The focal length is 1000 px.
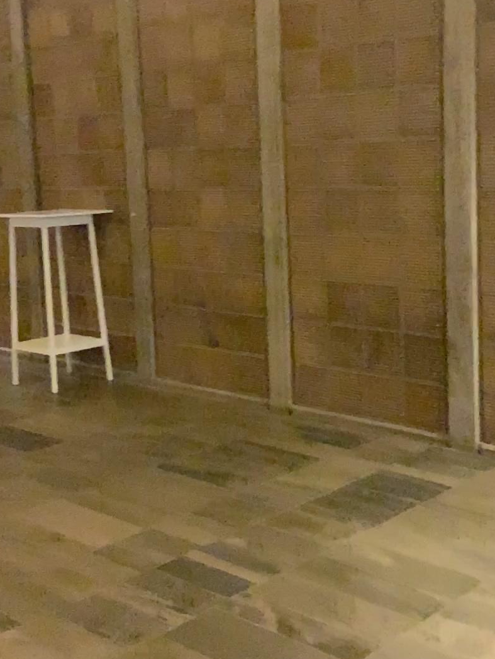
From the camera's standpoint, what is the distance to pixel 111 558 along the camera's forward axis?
12.7 ft

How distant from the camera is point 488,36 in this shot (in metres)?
4.62

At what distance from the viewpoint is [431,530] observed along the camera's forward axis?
4051mm

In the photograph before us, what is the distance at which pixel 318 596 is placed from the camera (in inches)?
138

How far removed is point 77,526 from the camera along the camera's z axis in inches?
165

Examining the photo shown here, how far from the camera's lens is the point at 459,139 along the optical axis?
4.79 meters

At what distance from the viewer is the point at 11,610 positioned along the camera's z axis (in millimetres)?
3461

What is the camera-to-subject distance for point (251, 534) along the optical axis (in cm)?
406

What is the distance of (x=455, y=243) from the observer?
4.90 metres
